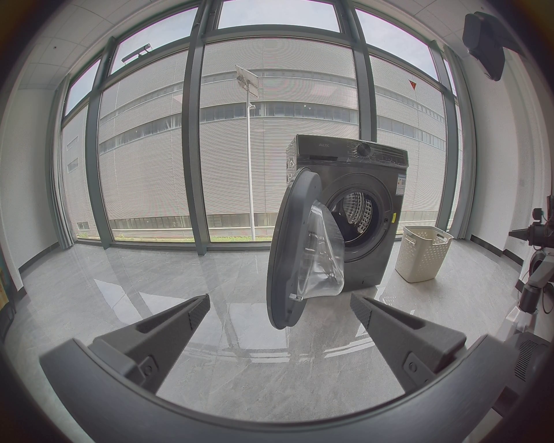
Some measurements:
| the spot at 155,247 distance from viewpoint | 131.1 centimeters |
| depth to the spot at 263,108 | 104.4 centimeters |
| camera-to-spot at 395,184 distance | 61.0 centimeters |
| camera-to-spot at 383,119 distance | 101.0 centimeters |
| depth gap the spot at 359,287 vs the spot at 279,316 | 54.5 centimeters |
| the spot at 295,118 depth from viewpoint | 108.3 centimeters |
